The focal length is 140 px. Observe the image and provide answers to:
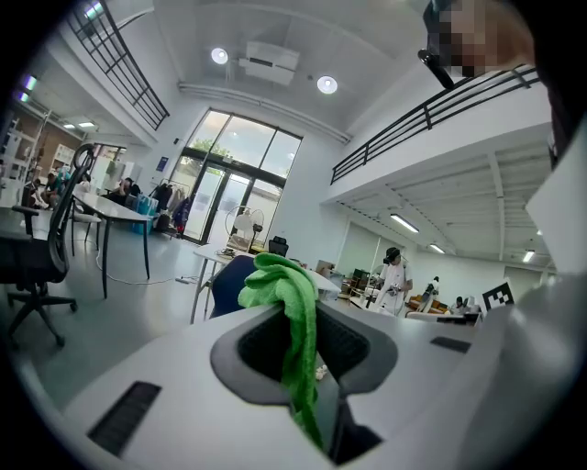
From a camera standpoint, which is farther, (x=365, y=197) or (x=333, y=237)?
(x=333, y=237)

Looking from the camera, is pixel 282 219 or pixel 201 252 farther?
pixel 282 219

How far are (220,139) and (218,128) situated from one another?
440mm

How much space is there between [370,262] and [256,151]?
5.636 metres

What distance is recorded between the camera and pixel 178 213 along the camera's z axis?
10.163 feet

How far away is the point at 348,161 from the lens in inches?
139.65

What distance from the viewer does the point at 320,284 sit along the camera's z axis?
1.143 metres

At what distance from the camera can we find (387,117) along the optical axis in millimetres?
2368

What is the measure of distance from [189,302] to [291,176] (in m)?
3.945

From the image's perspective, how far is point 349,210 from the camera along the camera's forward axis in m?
4.513

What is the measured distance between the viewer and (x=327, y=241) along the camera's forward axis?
4338mm

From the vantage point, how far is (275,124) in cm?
404.6

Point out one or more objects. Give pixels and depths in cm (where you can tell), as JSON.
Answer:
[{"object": "green cloth", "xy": [292, 321]}, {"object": "chair", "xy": [227, 286], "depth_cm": 72.5}]

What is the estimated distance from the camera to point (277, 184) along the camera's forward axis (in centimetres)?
415.5

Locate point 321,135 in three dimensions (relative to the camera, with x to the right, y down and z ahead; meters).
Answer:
(0.895, -3.470, 4.227)

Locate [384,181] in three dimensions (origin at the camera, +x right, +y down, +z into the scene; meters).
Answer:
(1.492, -0.889, 2.018)

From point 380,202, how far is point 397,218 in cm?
62.7

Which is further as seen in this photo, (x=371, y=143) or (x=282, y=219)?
(x=282, y=219)
